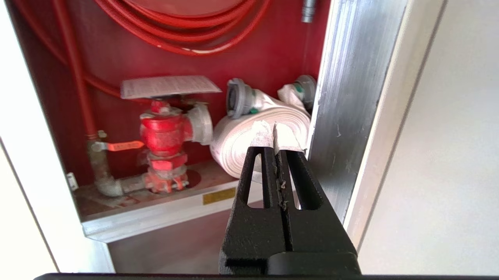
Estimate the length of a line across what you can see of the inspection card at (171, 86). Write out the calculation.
Real size ~ 20.1 cm
Opposite edges: (120, 90), (213, 83)
Size in the image = sqrt((213 - 120)**2 + (90 - 83)**2) = 93 px
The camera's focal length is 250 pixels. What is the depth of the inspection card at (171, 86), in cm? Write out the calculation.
Depth = focal length * real size / size in the image = 250 * 20.1 / 93 = 54.0 cm
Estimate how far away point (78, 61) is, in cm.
50.2
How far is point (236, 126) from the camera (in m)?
0.67
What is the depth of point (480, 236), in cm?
46.3
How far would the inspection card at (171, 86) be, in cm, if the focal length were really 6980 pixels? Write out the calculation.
Depth = focal length * real size / size in the image = 6980 * 20.1 / 93 = 1508.6 cm
